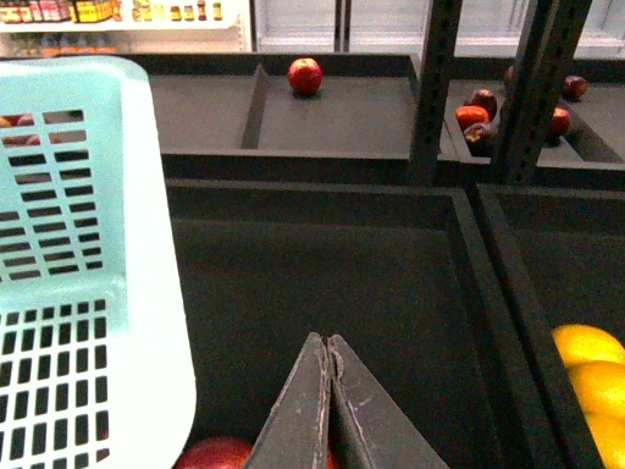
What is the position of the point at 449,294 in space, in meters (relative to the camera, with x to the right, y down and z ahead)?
(0.196, 0.087, 0.706)

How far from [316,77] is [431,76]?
2.176 ft

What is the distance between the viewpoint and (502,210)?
771 millimetres

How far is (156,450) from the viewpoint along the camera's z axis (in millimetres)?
141

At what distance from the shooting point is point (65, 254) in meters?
0.391

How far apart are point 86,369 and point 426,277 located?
512mm

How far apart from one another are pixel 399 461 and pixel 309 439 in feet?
0.042

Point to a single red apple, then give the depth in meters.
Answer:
(307,75), 1.366 meters

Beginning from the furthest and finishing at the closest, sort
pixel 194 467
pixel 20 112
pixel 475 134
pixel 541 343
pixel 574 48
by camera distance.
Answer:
pixel 475 134, pixel 574 48, pixel 541 343, pixel 194 467, pixel 20 112

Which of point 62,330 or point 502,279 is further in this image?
point 502,279

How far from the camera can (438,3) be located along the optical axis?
2.302 ft

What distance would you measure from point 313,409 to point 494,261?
67.9 centimetres

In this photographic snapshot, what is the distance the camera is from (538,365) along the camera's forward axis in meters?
0.524

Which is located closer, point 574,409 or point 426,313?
point 574,409

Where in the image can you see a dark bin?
(309, 261)

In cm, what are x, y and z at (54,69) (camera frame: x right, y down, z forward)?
(-16.4, -10.5, 29.9)

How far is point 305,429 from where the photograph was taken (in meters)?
0.071

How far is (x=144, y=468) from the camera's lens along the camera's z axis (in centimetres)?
13.7

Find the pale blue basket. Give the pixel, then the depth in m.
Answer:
(42, 126), 0.311 m

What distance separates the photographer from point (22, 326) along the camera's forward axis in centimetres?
37.3
